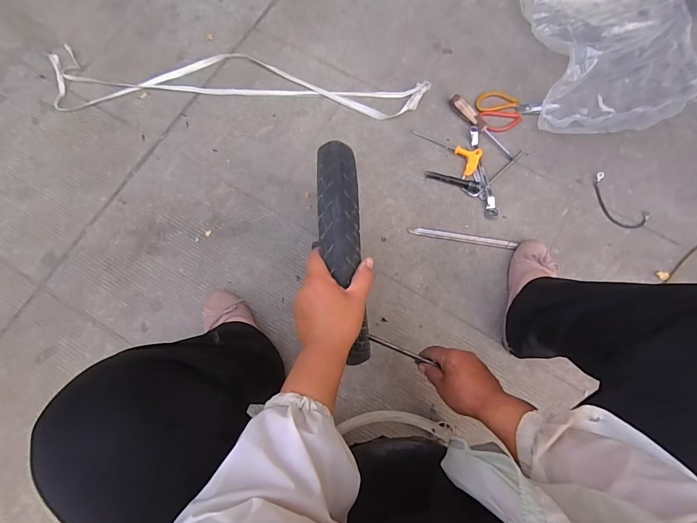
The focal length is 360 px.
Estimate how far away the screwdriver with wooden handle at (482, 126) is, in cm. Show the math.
Edge pixels: (450, 97), (513, 157)
Physical span across the view: about 20.5 cm
Span in pixels = sqrt((513 - 450)^2 + (157 - 97)^2) = 87 px
Distance from the camera = focal length * physical span / span in pixels = 360 * 20.5 / 87 = 84.8 cm
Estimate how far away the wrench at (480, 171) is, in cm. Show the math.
Edge pixels: (470, 128), (492, 219)
Physical span across the view: about 21.6 cm
Span in pixels = sqrt((492 - 470)^2 + (219 - 128)^2) = 94 px
Distance from the camera = focal length * physical span / span in pixels = 360 * 21.6 / 94 = 82.7 cm
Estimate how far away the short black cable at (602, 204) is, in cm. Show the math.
Edge pixels: (593, 177), (645, 223)
Physical span across the view: about 15.8 cm
Span in pixels = sqrt((645 - 593)^2 + (223 - 177)^2) = 69 px
Distance from the camera = focal length * physical span / span in pixels = 360 * 15.8 / 69 = 82.4 cm
